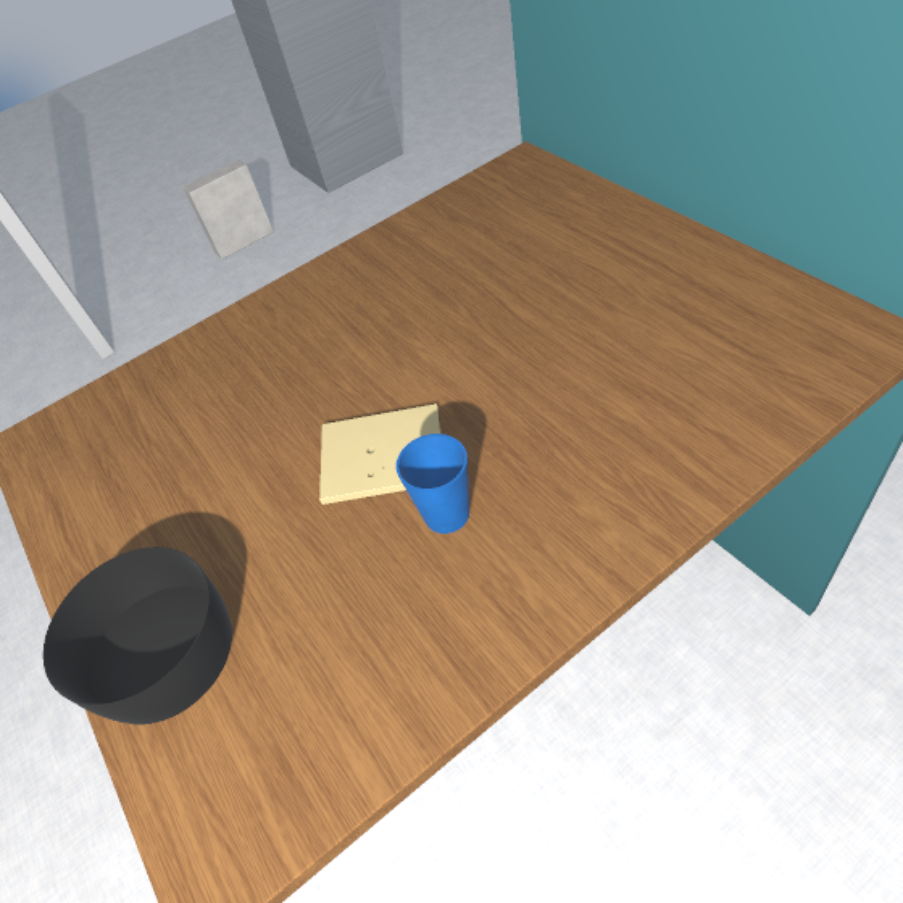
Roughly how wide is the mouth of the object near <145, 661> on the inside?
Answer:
~17.4 cm
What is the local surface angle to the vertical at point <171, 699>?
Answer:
~5°
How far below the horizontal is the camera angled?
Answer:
~50°
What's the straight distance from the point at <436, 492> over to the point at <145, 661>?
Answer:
~37.6 cm
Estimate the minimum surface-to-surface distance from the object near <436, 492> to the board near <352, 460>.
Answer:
~1.7 cm
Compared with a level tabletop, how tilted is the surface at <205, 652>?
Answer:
~87°
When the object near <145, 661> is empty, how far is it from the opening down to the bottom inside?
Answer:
~7.7 cm
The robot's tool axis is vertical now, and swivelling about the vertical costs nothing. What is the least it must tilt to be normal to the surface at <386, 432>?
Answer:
~0°
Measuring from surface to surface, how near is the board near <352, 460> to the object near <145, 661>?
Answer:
~16.1 cm
